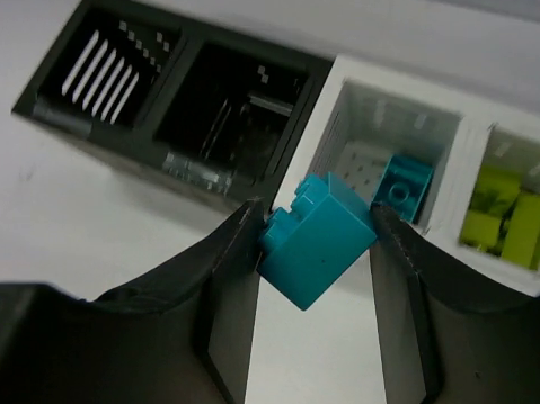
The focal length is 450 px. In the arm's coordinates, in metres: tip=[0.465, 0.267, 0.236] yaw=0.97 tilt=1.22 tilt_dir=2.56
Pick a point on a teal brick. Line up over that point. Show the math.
Teal brick: pixel (313, 252)
Where the gripper would land: (315, 212)
Error right in the image ≈ 0.001 m
Error up in the image ≈ -0.015 m
Image right, in the arm's axes = (cos(yaw), sin(yaw)) = (cos(0.97), sin(0.97)) = (0.565, 0.825)
Image up, in the arm's axes = (-sin(yaw), cos(yaw)) = (-0.825, 0.565)
Move = error right * image right + error up * image up = 0.001 * (0.565, 0.825) + (-0.015) * (-0.825, 0.565) = (0.013, -0.008) m
New position = tip + move = (0.465, 0.267) + (0.013, -0.008) = (0.478, 0.259) m
Length of the move = sqrt(0.013^2 + (-0.008)^2) = 0.015 m
Already lined up (within 0.02 m)? 0.015 < 0.02, so yes
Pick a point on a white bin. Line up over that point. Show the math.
White bin: pixel (354, 135)
Where the gripper would land: (315, 212)
Error right in the image ≈ 0.018 m
Error up in the image ≈ 0.107 m
Image right, in the arm's axes = (cos(yaw), sin(yaw)) = (cos(0.97), sin(0.97)) = (0.565, 0.825)
Image up, in the arm's axes = (-sin(yaw), cos(yaw)) = (-0.825, 0.565)
Move = error right * image right + error up * image up = 0.018 * (0.565, 0.825) + 0.107 * (-0.825, 0.565) = (-0.078, 0.075) m
New position = tip + move = (0.465, 0.267) + (-0.078, 0.075) = (0.387, 0.342) m
Length of the move = sqrt((-0.078)^2 + 0.075^2) = 0.108 m
Already lined up (within 0.02 m)? 0.108 >= 0.02, so no
